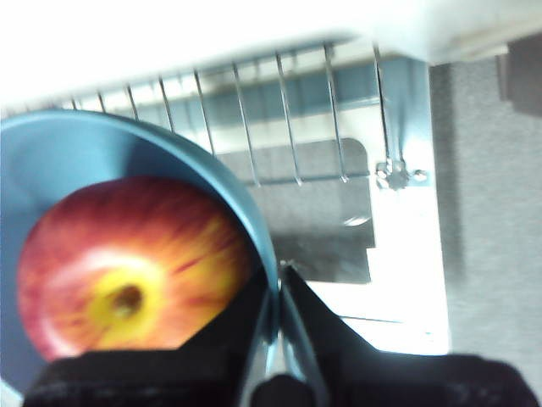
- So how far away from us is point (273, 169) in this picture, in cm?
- Its depth is about 27.9 centimeters.
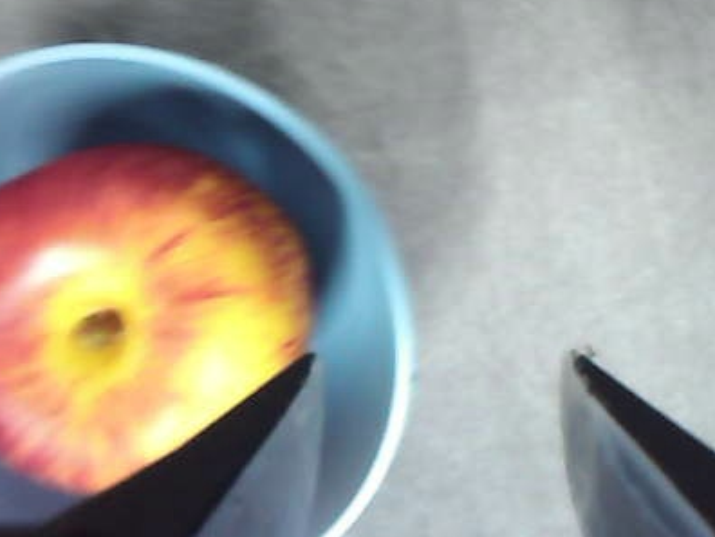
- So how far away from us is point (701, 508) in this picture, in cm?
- Its depth is about 8.3 centimeters.
